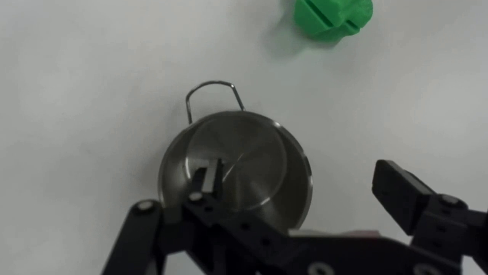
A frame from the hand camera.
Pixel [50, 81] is 0.0 cm above the work surface.
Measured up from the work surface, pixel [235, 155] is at 1.5 cm.
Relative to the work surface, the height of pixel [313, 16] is 5.1 cm.
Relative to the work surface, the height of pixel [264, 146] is 1.7 cm.
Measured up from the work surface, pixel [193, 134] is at 1.8 cm.
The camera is 23.3 cm above the work surface.
